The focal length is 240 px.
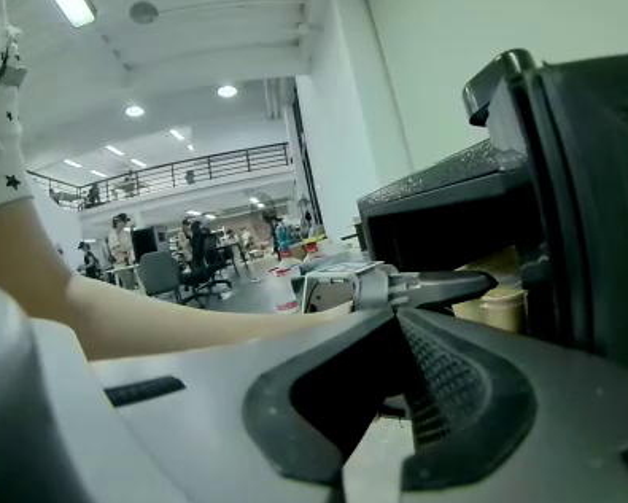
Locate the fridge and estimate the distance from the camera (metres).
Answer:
[436,215], 0.384 metres

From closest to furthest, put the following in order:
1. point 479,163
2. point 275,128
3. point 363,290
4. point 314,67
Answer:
1. point 479,163
2. point 363,290
3. point 314,67
4. point 275,128

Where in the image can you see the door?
(627,209)

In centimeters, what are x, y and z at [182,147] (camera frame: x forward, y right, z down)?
(459.2, -277.6, -192.7)

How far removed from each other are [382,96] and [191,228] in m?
3.316

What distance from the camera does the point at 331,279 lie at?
24.9 centimetres

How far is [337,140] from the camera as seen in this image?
1755 mm

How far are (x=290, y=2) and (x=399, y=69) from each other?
1.460 meters

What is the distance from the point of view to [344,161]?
67.43 inches

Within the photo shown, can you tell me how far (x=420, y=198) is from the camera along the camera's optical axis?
0.195 m

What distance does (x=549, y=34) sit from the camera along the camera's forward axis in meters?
0.253

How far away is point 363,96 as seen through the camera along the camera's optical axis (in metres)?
1.135

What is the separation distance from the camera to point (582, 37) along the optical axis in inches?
6.93

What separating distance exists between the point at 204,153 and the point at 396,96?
4.523 metres

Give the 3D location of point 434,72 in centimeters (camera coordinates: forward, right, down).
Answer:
(75.9, 48.5, -77.3)

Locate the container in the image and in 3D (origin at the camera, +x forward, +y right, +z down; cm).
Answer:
(503, 301), at (17.4, 16.3, 5.4)

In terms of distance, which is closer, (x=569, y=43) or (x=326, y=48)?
(x=569, y=43)

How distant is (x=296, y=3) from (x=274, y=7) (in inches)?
8.01

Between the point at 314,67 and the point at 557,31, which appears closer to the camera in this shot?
the point at 557,31

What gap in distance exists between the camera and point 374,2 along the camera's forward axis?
989 millimetres
